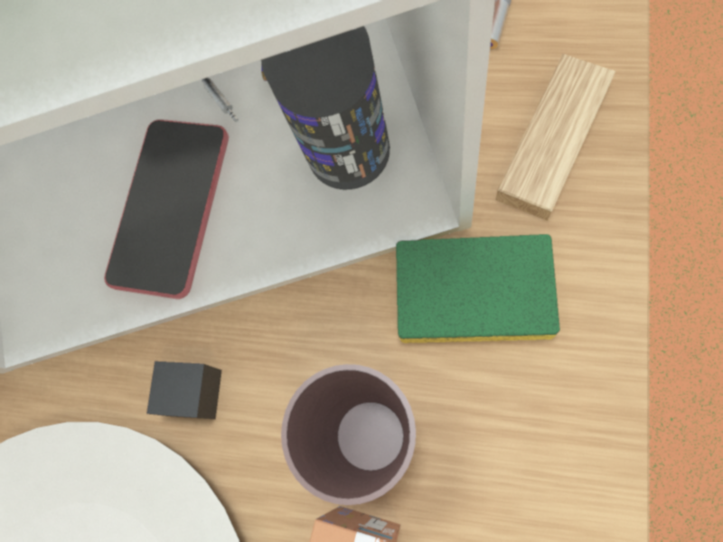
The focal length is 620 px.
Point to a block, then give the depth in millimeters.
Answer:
(554, 136), 458 millimeters

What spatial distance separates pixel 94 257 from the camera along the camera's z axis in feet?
1.624

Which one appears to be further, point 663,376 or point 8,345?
point 663,376

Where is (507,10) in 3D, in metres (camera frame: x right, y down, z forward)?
(0.118, -0.211, 0.505)

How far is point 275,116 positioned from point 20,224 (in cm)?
22.8

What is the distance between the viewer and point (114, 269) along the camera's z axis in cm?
48.1

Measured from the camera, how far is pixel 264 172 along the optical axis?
19.50 inches

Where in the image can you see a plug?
(219, 98)

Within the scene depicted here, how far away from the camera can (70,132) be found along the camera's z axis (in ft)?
1.740

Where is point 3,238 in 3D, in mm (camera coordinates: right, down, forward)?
(-293, -26, 511)

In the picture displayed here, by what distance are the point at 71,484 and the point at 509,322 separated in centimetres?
33.2

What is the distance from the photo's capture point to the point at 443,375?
44.4 centimetres

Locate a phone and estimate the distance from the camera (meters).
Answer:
[167,209], 0.489 meters

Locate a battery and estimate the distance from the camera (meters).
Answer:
[499, 21], 0.499 meters

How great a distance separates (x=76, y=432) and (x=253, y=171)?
9.19 inches

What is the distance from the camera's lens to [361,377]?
1.186ft

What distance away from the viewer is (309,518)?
429 mm

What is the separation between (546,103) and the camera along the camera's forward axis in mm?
466

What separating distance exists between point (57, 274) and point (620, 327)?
42.8 cm

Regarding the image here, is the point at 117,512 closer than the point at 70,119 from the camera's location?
No

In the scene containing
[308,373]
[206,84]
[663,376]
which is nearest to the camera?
[308,373]
